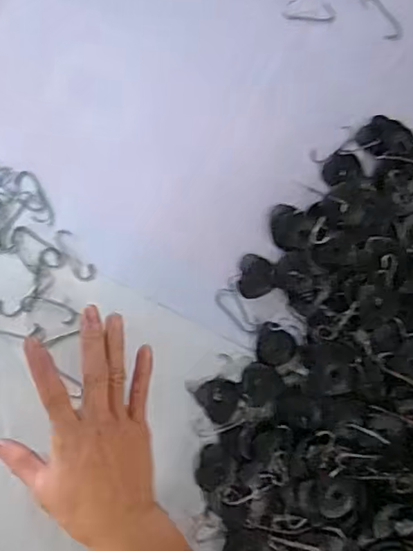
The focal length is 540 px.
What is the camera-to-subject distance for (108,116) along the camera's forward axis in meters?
0.424

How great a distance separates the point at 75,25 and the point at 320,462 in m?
0.400

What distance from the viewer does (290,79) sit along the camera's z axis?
459mm

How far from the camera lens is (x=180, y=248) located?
0.444 m

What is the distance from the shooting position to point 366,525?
17.85 inches

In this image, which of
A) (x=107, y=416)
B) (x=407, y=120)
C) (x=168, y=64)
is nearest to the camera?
(x=107, y=416)

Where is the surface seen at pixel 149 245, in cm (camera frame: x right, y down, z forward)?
(-4.7, -2.5, 43.9)

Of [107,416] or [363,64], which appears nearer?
[107,416]

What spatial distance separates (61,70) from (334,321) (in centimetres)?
29.8

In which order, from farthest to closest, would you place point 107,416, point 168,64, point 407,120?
1. point 407,120
2. point 168,64
3. point 107,416

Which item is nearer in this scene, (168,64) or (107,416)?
(107,416)

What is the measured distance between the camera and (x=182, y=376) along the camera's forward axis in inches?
17.62

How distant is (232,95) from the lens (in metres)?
0.448

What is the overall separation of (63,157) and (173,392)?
0.209m

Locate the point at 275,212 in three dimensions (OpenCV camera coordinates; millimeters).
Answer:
(57, -53, 452)

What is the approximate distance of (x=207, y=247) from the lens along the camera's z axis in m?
0.447

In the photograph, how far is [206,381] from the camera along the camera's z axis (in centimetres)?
45.0

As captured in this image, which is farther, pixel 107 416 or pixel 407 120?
pixel 407 120

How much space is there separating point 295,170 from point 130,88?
0.152 m

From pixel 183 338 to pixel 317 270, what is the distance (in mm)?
124

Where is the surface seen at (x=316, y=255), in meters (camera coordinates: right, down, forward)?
(0.091, -0.017, 0.451)

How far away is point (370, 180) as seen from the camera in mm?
457

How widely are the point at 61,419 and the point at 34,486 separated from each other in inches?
2.08
